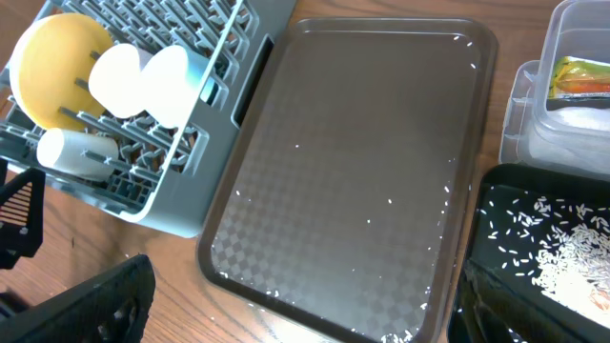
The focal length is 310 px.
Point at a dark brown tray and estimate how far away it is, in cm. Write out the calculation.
Position in the image: (331, 236)
Endpoints: (235, 145), (468, 193)
Apparent size = sqrt((468 - 235)**2 + (193 - 145)**2) = 238 px
True size ~ 30.0 cm
Depth = focal length * true size / apparent size = 310 * 30.0 / 238 = 39.1 cm
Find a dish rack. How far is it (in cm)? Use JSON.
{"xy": [157, 191], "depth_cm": 35.1}
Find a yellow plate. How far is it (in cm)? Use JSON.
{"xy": [51, 61], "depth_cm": 44.0}
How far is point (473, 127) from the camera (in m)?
0.347
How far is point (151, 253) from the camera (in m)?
0.447
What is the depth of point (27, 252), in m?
0.312
